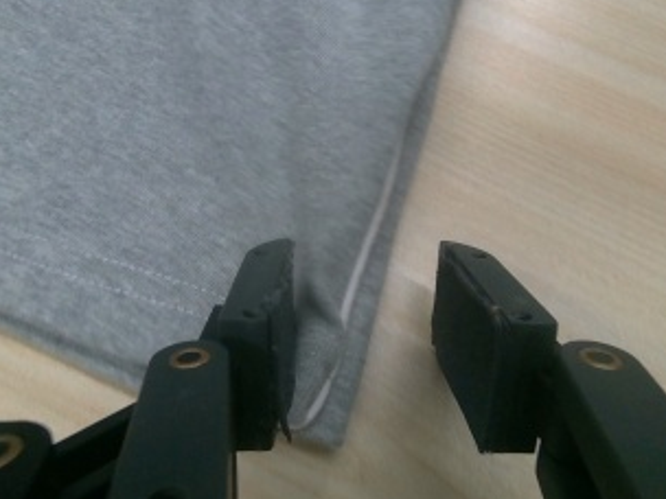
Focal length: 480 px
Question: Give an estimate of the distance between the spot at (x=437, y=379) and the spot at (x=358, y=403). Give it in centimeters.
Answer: That's roughly 2.1 centimeters.

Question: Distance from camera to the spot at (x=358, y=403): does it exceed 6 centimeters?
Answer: Yep

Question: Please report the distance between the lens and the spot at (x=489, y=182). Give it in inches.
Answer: 5.4 inches, roughly.

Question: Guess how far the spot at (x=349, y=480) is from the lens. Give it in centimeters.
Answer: Roughly 11.2 centimeters.

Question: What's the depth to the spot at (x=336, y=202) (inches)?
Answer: Depth: 5.2 inches.

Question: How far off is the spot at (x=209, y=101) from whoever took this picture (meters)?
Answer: Somewhere near 0.142 meters.

